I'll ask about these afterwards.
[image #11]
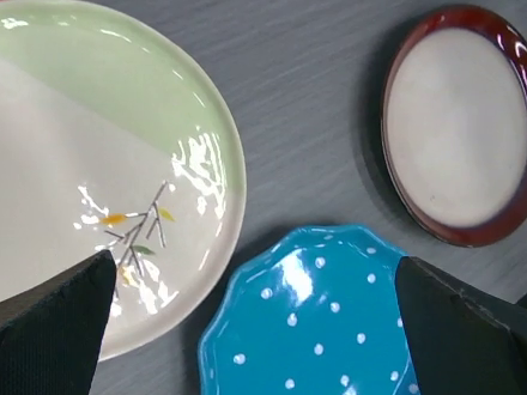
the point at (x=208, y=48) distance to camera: 31.6 cm
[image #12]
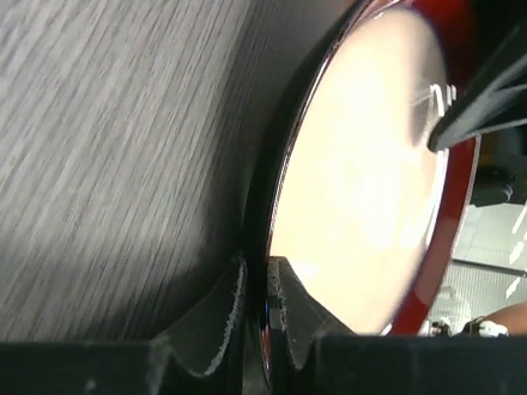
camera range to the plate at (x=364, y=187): 21.7 cm
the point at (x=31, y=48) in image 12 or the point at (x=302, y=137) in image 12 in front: the point at (x=31, y=48) in image 12
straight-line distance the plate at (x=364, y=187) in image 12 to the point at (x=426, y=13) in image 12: 8.0 cm
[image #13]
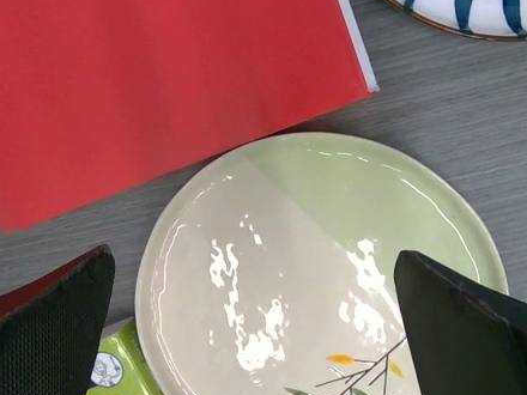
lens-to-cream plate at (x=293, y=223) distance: 26.4 cm
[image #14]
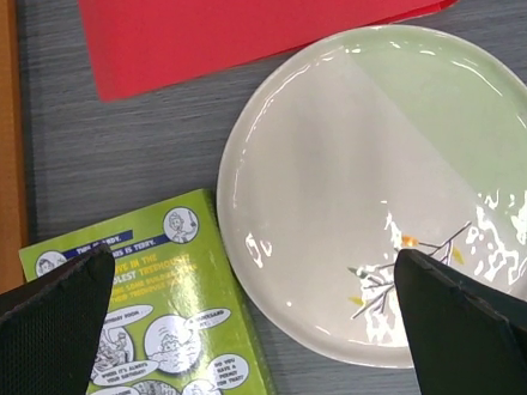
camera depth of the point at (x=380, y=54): 29.4 cm
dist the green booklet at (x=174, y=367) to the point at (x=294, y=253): 10.3 cm
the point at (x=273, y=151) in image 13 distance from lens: 25.5 cm
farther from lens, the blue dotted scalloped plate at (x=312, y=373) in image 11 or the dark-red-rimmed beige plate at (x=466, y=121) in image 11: the dark-red-rimmed beige plate
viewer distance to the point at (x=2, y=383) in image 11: 8.2 cm
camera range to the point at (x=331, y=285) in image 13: 26.8 cm
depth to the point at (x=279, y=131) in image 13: 25.9 cm
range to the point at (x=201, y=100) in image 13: 25.6 cm
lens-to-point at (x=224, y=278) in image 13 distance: 27.6 cm
